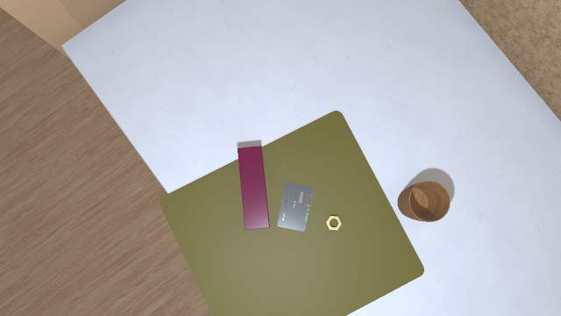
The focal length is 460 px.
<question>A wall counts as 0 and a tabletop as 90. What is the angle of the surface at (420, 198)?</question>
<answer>Roughly 89 degrees.</answer>
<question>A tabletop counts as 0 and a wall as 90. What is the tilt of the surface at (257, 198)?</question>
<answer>Roughly 0 degrees.</answer>
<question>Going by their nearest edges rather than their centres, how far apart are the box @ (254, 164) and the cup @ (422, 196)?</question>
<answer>Roughly 10 inches.</answer>
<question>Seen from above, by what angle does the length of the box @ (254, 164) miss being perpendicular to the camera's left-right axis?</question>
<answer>Roughly 7 degrees.</answer>
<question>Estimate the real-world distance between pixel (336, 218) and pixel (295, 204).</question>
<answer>Roughly 3 inches.</answer>
